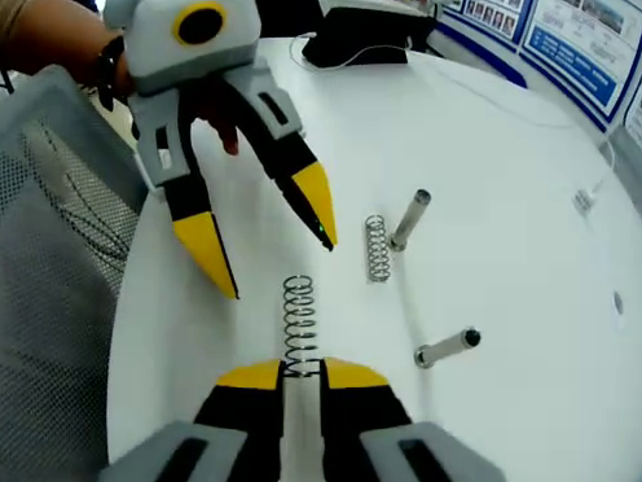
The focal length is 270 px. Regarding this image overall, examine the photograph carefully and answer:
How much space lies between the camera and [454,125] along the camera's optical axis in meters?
0.346

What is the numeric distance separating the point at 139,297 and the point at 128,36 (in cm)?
17.2

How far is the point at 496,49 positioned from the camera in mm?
1913

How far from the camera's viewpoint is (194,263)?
0.187 metres

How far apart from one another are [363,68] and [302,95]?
7.01 inches

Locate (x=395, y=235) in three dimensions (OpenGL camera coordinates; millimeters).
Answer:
(58, 4, -207)

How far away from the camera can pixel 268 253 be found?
0.200 meters

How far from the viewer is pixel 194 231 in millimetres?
124

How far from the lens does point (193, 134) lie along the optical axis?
0.892 feet

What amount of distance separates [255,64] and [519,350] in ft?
0.968

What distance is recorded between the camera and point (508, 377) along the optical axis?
16.0 centimetres

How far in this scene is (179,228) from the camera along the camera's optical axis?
0.400 ft

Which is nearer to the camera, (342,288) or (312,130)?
(342,288)

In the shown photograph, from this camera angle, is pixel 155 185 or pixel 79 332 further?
pixel 79 332

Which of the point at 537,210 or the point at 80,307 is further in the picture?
the point at 537,210

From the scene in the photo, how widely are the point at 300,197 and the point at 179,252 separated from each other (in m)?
0.111

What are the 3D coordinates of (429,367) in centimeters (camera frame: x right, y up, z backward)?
(7.5, -8.6, -16.2)

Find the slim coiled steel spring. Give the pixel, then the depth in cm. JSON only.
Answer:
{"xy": [297, 318], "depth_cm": 17.5}
